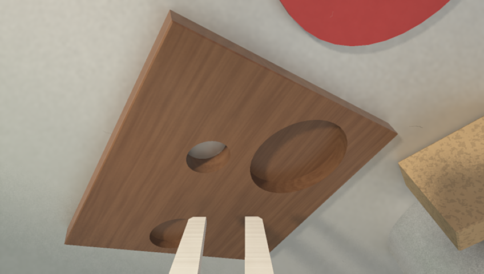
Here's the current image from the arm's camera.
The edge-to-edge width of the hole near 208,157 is 0.02m.
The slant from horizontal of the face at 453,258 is 90°.
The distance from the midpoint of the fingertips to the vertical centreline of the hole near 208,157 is 0.02m.
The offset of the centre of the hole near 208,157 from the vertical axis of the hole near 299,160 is 0.05m.
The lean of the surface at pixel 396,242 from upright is 1°.
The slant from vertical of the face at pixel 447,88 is 90°.
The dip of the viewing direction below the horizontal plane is 46°.
